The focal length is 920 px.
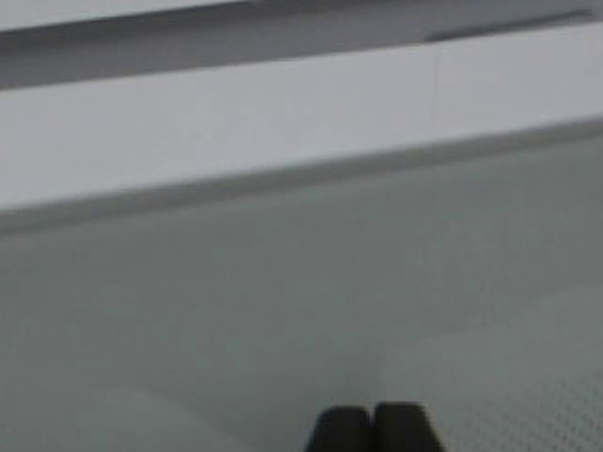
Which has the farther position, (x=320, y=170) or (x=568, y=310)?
(x=568, y=310)

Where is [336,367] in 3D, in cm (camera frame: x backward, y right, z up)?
(-11.8, 0.5, -1.8)

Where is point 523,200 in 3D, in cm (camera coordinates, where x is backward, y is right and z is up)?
(-11.7, 2.8, 0.3)

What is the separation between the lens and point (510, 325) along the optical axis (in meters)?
0.125

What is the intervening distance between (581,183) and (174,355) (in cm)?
5.6

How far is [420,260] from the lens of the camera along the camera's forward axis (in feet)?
0.378

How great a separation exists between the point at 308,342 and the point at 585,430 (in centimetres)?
5.3

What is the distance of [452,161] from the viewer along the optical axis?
0.111 metres

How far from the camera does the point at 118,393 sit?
109 mm

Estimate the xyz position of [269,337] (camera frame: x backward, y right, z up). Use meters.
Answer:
(-0.112, -0.004, -0.014)

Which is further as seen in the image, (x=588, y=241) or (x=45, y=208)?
(x=588, y=241)

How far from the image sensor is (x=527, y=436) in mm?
136

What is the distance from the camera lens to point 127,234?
0.101m

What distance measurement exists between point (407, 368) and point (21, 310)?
50 millimetres

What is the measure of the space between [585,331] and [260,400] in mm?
49

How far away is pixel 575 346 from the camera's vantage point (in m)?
0.131

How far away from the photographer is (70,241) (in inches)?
3.91

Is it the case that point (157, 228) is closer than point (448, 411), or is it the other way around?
point (157, 228)

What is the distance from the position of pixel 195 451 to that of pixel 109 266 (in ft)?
0.093

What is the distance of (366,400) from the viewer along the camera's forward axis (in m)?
0.122

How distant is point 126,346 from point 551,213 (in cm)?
5.6
